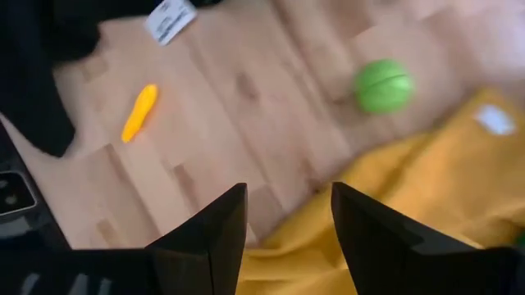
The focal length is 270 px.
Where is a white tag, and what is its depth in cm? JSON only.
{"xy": [493, 118], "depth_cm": 25.8}
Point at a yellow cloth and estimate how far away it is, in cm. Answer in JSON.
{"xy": [445, 175], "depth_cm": 26.1}
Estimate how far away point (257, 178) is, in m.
0.282
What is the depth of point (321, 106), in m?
0.281
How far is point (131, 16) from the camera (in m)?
0.285
